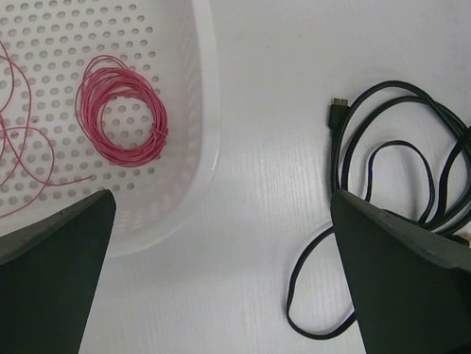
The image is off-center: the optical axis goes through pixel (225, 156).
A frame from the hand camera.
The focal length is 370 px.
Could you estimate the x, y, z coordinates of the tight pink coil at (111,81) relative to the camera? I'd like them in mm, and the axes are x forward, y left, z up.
298, 92, 60
